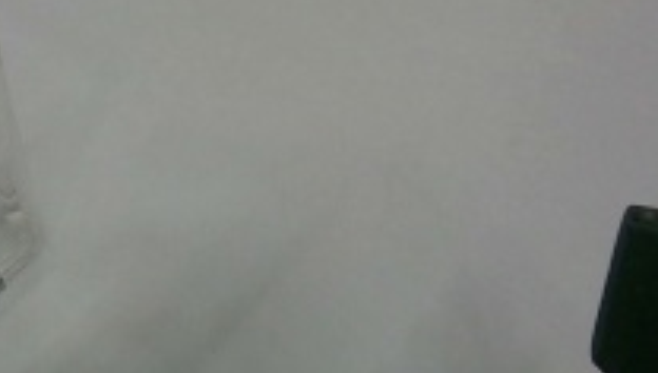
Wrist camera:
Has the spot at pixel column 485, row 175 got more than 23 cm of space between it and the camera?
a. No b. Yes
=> a
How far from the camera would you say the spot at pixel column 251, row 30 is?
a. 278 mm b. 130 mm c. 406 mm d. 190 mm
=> d
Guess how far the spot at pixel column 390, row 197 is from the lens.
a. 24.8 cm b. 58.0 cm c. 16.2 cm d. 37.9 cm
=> c
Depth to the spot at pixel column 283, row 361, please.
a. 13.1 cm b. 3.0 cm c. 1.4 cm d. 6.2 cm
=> a
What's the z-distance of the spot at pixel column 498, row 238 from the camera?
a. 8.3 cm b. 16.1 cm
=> b
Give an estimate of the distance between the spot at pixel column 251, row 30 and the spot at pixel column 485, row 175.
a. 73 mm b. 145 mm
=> a
